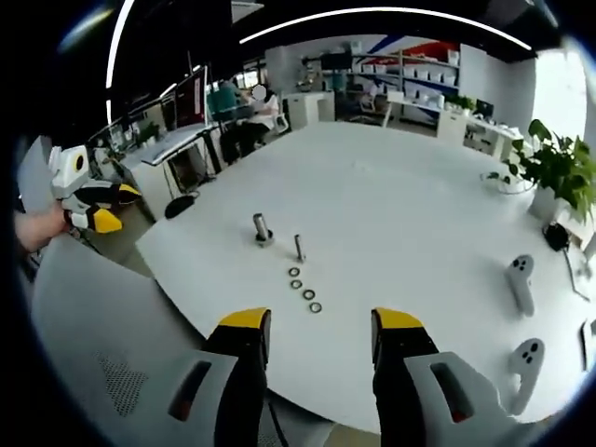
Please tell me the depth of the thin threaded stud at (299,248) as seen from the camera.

313 millimetres.

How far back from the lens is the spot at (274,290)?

297 millimetres.

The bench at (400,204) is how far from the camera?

433 millimetres.

